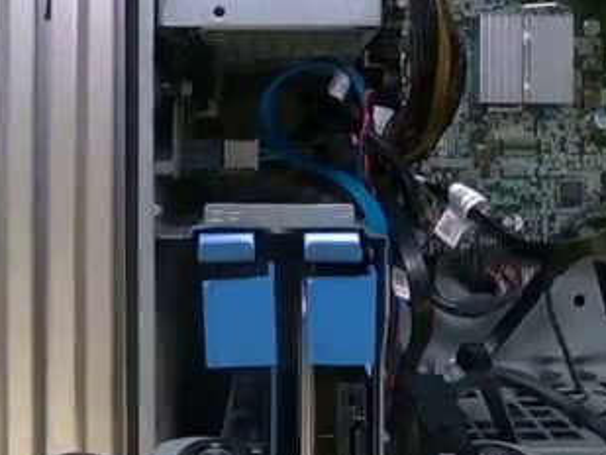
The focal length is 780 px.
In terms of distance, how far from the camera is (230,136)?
0.284m

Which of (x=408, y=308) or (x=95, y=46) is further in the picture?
(x=95, y=46)

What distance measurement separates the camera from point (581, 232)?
0.372 m

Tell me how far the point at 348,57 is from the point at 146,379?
0.427 ft

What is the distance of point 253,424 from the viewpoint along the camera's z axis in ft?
0.812

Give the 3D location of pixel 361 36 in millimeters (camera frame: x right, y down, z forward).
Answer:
(17, -57, 227)

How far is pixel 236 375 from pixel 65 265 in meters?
0.171

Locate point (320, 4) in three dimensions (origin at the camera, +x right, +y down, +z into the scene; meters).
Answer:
(0.005, -0.062, 0.213)

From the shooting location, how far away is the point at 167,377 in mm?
259

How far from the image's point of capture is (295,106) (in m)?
0.296

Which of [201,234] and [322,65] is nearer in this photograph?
[201,234]

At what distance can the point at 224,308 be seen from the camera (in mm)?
230

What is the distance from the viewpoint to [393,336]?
262 millimetres

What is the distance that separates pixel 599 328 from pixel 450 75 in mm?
173

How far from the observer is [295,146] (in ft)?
0.960

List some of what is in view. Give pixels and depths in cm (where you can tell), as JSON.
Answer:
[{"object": "disk", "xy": [332, 454], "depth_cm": 24.1}, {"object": "blue cable", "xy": [267, 108]}]

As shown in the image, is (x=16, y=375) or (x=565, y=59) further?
(x=16, y=375)
